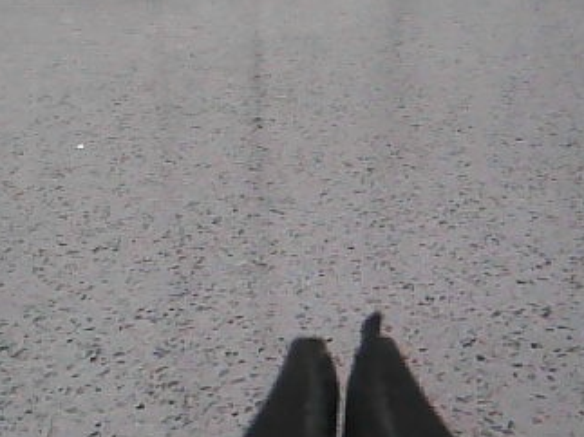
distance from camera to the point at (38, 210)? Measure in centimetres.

35.4

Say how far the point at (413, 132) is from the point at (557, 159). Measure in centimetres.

6.7

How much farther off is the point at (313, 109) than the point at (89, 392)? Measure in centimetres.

18.1

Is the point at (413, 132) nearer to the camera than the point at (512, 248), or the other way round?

point at (512, 248)

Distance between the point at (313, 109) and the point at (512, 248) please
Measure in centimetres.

15.7

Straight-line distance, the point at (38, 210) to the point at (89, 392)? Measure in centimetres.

12.0

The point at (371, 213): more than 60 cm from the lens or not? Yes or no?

no

